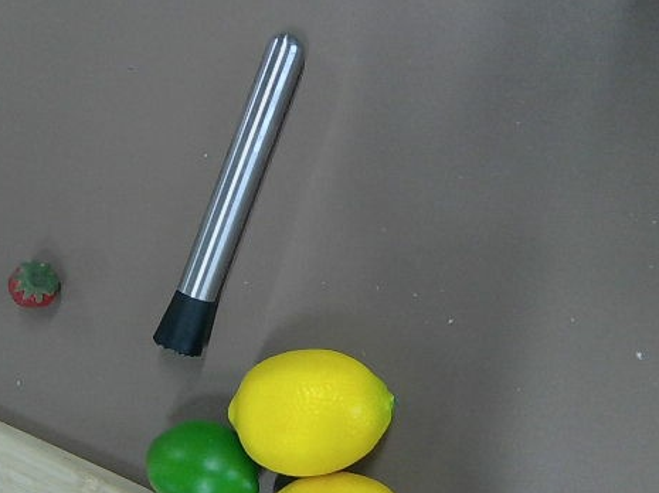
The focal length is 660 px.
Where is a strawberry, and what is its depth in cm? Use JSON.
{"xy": [33, 285], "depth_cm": 43.5}
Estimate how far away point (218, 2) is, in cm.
43.5
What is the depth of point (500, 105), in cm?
37.6
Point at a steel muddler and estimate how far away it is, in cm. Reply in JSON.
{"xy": [233, 196], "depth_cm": 40.2}
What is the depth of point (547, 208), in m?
0.36
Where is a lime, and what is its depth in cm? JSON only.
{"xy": [201, 469], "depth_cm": 36.7}
